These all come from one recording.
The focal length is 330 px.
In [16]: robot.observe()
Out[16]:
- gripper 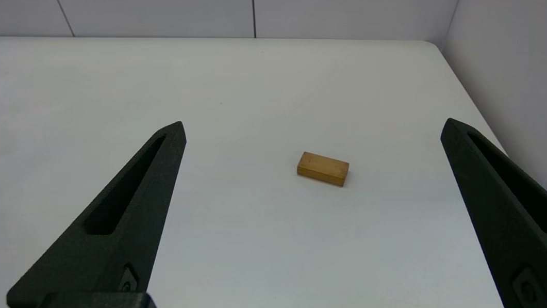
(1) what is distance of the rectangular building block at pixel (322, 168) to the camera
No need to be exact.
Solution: Approximately 37 centimeters.
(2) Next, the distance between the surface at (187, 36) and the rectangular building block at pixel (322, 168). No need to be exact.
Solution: Approximately 45 centimeters.
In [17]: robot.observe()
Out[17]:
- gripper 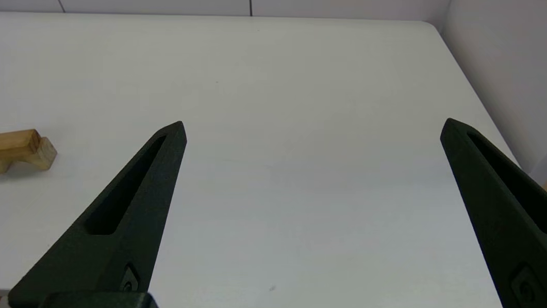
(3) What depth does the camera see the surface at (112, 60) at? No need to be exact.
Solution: Approximately 54 centimeters.
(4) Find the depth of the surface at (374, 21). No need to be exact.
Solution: Approximately 64 centimeters.
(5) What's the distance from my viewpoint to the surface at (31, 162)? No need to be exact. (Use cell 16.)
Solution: Approximately 42 centimeters.
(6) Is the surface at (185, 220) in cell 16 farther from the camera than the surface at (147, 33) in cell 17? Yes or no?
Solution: No.
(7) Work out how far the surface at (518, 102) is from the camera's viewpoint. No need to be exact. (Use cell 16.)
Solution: Approximately 42 centimeters.
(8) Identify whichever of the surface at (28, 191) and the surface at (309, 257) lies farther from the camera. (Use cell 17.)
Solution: The surface at (28, 191).
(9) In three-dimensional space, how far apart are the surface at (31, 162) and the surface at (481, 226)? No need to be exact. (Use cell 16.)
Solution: Approximately 48 centimeters.
